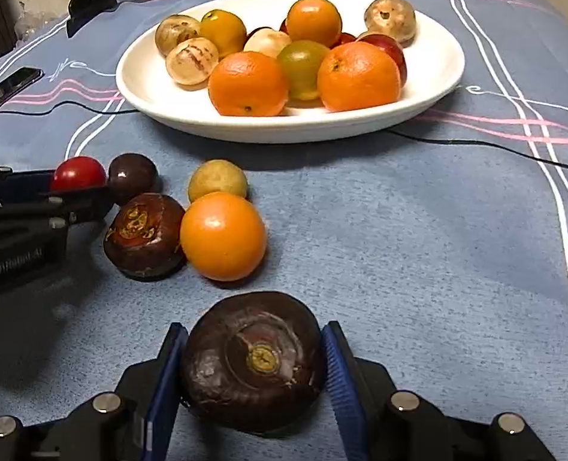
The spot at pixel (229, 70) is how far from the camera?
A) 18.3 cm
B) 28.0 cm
A

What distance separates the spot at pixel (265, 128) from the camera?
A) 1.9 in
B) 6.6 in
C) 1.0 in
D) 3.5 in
B

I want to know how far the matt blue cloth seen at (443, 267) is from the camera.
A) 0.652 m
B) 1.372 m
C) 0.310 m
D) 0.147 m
D

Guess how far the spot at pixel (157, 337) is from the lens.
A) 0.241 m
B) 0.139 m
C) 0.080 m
B

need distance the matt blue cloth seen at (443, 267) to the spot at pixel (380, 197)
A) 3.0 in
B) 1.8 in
B

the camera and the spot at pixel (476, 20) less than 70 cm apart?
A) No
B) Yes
B

